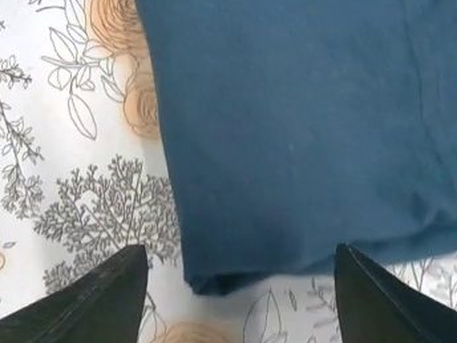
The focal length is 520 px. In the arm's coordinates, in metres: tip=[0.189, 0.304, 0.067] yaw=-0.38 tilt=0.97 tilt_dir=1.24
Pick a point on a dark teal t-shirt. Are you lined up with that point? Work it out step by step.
Dark teal t-shirt: at (409, 59)
Where the gripper would land if lowered vertically: (247, 254)
Gap right in the picture: about 0.059 m
Gap up in the picture: about 0.070 m
Picture right, in the arm's axes = (cos(yaw), sin(yaw)) = (cos(-0.38), sin(-0.38)) = (0.929, -0.371)
Picture up, in the arm's axes = (-sin(yaw), cos(yaw)) = (0.371, 0.929)
Move = gap right * picture right + gap up * picture up = 0.059 * (0.929, -0.371) + 0.070 * (0.371, 0.929) = (0.081, 0.043) m
Target = tip + move = (0.189, 0.304) + (0.081, 0.043) = (0.270, 0.347) m
Length of the move = sqrt(0.081^2 + 0.043^2) = 0.092 m
Lined up (within 0.02 m)? 0.092 >= 0.02, so no
